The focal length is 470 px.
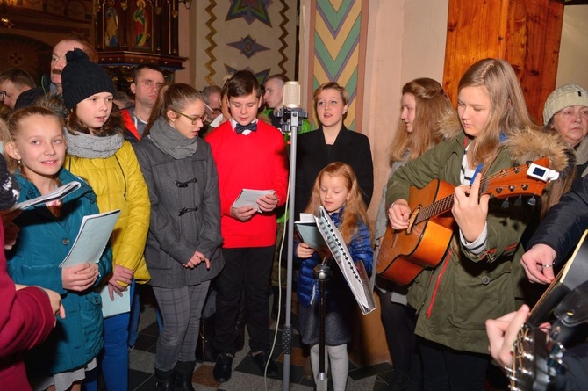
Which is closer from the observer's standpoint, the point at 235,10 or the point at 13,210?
the point at 13,210

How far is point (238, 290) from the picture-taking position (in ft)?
9.72

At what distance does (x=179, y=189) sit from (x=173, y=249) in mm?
329

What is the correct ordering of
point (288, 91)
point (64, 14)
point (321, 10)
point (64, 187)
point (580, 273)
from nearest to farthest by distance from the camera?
point (580, 273), point (64, 187), point (288, 91), point (321, 10), point (64, 14)

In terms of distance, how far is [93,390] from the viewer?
2398 millimetres

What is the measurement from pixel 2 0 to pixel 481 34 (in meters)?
11.7

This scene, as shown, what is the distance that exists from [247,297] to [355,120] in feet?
4.79

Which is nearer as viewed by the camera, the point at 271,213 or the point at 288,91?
the point at 288,91

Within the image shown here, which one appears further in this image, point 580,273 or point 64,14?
point 64,14

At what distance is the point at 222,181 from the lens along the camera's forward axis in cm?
296

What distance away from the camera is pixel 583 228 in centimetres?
163

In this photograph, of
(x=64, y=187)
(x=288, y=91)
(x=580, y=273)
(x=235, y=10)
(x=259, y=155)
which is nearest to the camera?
(x=580, y=273)

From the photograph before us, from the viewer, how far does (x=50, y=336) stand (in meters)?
1.93

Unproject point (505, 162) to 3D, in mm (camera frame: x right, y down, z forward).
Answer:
(779, -119, 1722)

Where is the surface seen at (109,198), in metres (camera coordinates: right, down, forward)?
(-0.90, 0.01, 2.29)

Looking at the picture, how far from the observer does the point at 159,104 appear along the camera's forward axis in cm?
272

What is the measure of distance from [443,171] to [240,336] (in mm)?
1919

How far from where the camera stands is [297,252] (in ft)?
7.79

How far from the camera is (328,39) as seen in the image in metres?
3.52

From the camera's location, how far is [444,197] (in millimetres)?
1906

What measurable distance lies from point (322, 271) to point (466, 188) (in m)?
0.59

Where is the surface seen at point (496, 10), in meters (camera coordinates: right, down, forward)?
(1.10, -1.01, 2.56)

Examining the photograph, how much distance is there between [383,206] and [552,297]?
1.77 meters
